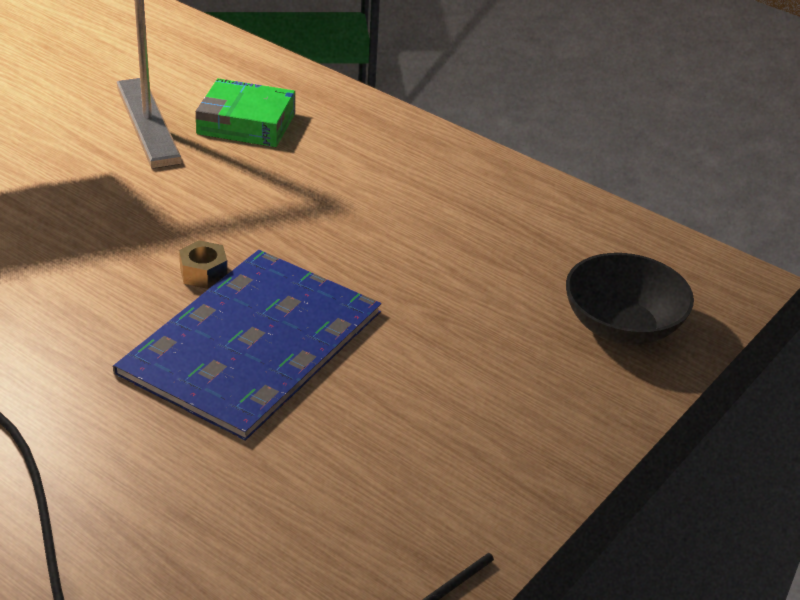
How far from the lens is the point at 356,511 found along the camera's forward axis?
963 mm

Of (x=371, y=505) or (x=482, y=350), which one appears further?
(x=482, y=350)

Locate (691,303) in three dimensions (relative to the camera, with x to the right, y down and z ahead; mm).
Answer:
(243, 3, 1115)

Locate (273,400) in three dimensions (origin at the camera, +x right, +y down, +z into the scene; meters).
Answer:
(-0.098, 0.078, 1.034)

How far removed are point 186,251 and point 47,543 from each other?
1.071ft

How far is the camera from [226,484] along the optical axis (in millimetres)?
976

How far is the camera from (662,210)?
2.826 m

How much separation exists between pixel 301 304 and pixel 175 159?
10.09 inches

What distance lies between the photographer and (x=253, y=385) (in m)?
1.046

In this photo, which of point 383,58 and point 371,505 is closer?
point 371,505

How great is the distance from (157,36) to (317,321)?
543 mm

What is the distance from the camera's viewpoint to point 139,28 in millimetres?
1282

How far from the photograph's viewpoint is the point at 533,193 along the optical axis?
1297mm

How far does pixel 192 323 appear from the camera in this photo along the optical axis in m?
1.101

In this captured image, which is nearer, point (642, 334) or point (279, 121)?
point (642, 334)

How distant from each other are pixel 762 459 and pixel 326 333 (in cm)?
35.9

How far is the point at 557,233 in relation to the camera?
1247mm
